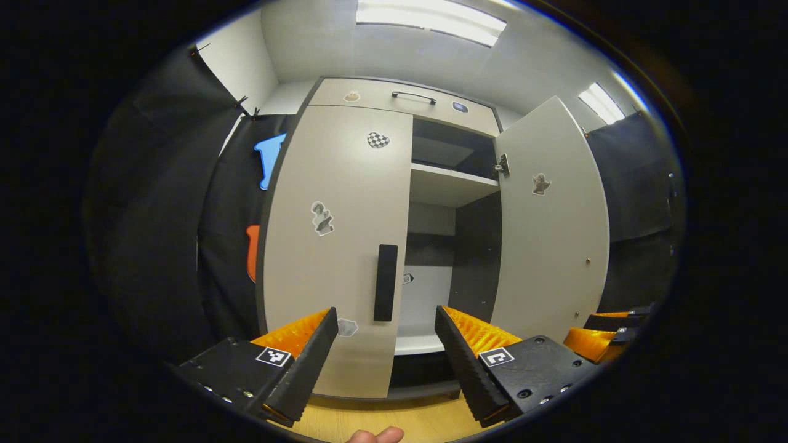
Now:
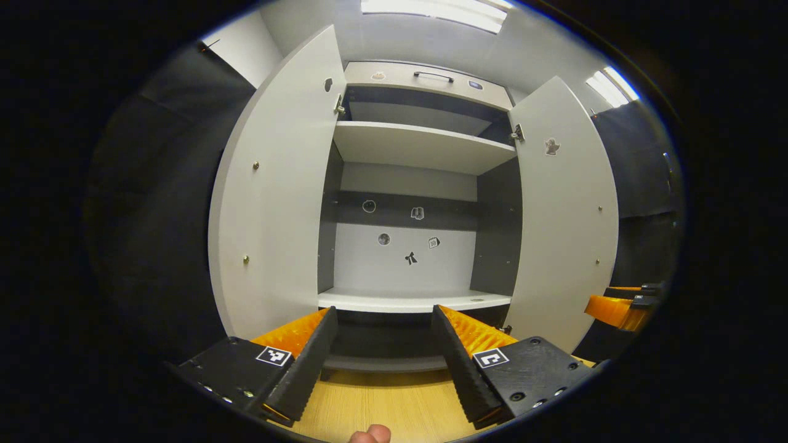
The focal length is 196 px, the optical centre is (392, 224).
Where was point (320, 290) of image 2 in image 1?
hidden
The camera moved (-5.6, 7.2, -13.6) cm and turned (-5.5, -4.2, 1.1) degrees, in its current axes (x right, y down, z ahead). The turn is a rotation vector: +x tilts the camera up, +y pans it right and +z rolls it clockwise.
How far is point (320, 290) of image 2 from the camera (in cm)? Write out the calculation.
In image 1: hidden, so can't triangulate
Depth by eye ≈ 42.2 cm
